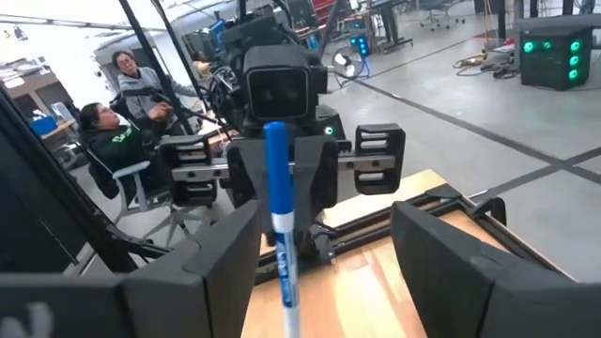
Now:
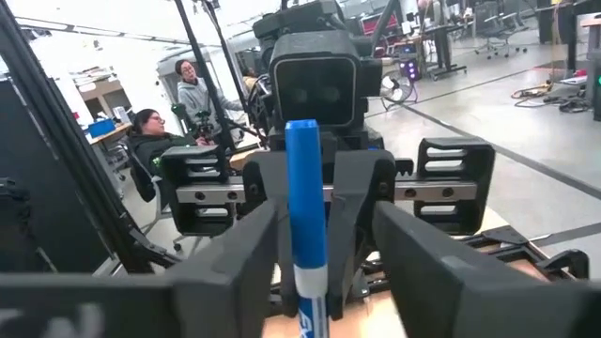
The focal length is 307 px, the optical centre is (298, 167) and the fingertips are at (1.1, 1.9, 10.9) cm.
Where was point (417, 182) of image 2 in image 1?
[354, 157]
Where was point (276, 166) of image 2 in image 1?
[251, 149]
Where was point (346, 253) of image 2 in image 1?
[303, 209]
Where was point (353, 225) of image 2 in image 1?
[309, 188]
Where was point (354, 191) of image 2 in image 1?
[309, 165]
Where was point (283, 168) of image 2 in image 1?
[258, 151]
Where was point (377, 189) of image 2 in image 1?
[325, 163]
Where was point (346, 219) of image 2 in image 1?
[304, 184]
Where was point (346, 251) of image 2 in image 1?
[305, 206]
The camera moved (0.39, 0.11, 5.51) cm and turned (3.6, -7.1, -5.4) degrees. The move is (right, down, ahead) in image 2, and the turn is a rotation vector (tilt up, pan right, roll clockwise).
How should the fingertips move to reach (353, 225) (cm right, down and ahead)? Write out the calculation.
In image 1: (309, 188)
Lens distortion: small, but the parallax is too slight for a reliable depth
Depth by eye: about 13.3 cm
Right of the camera = (x - centre x) * depth / focal length = (353 - 298) * 13.3 / 307 = 2.4 cm
Down from the camera = (y - centre y) * depth / focal length = (225 - 167) * 13.3 / 307 = 2.5 cm
Offset = (right, down, depth) - fingertips = (2.4, 2.5, 13.3) - (1.1, 1.9, 10.9) = (1.3, 0.6, 2.4) cm
Between the fingers? no
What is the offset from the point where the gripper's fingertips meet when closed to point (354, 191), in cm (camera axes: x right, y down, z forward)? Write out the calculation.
In image 1: (309, 165)
Lens distortion: small
Corrected for the turn = (309, 165) rotated by (-3.6, 7.1, 5.4) degrees = (347, 187)
Shift in x = 347 - 354 = -7 px, too small to triangulate
Depth by eye: about 14.8 cm
Right of the camera = (x - centre x) * depth / focal length = (354 - 298) * 14.8 / 307 = 2.7 cm
Down from the camera = (y - centre y) * depth / focal length = (191 - 167) * 14.8 / 307 = 1.2 cm
Offset = (right, down, depth) - fingertips = (2.7, 1.2, 14.8) - (1.1, 1.9, 10.9) = (1.6, -0.7, 3.9) cm
Between the fingers? no
